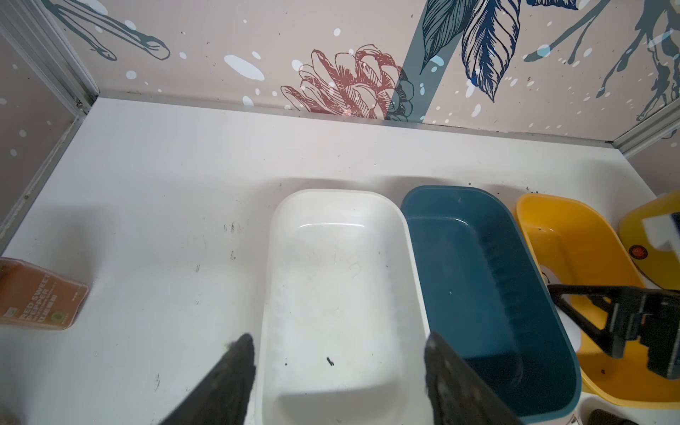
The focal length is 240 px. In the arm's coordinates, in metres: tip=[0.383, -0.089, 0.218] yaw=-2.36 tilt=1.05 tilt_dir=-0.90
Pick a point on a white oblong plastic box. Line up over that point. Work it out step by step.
White oblong plastic box: pixel (345, 329)
Where the gripper would land: (303, 361)
Offset right in the image: about 0.047 m
Offset up in the image: about 0.031 m
Image right, in the arm's axes = (cos(yaw), sin(yaw)) = (cos(-2.36), sin(-2.36)) = (-0.710, -0.704)
Image up, in the arm's axes = (-sin(yaw), cos(yaw)) = (0.704, -0.710)
Move = offset right * image right + offset up * image up = 0.047 * (-0.710, -0.704) + 0.031 * (0.704, -0.710) = (-0.012, -0.055) m
Goal = tip + move = (0.383, -0.089) + (-0.012, -0.055) = (0.371, -0.144) m
Distance to move = sqrt((-0.012)^2 + (-0.055)^2) = 0.056 m
Lined up already (within 0.02 m)? 0.056 >= 0.02, so no
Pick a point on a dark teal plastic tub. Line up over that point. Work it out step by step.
Dark teal plastic tub: pixel (489, 309)
Where the gripper would land: (303, 361)
Offset right in the image: about 0.250 m
Offset up in the image: about 0.058 m
Image right, in the arm's axes = (cos(yaw), sin(yaw)) = (cos(-2.36), sin(-2.36)) = (-0.710, -0.704)
Image up, in the arm's axes = (-sin(yaw), cos(yaw)) = (0.704, -0.710)
Move = offset right * image right + offset up * image up = 0.250 * (-0.710, -0.704) + 0.058 * (0.704, -0.710) = (-0.137, -0.217) m
Goal = tip + move = (0.383, -0.089) + (-0.137, -0.217) = (0.246, -0.306) m
Distance to move = sqrt((-0.137)^2 + (-0.217)^2) = 0.257 m
Lined up already (within 0.02 m)? 0.257 >= 0.02, so no
